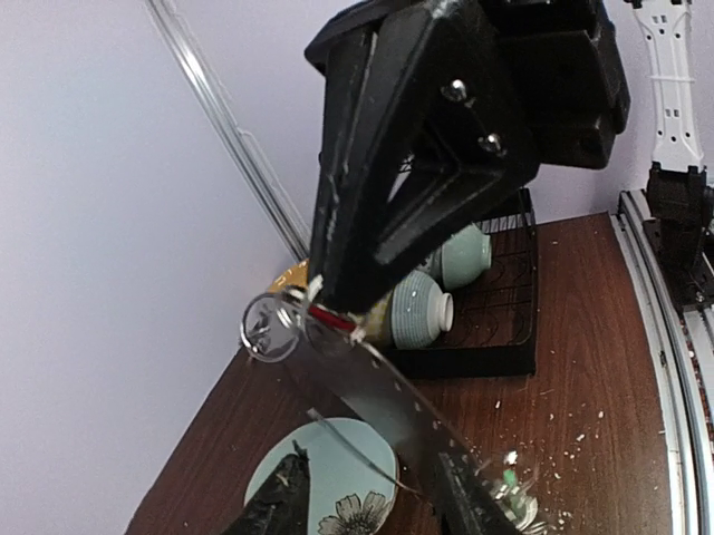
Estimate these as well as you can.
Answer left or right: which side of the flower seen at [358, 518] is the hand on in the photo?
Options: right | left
right

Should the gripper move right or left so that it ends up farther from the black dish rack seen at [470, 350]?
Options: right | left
left

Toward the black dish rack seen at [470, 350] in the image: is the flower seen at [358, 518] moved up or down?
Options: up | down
up

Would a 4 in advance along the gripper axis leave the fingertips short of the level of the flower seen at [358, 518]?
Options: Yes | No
Yes

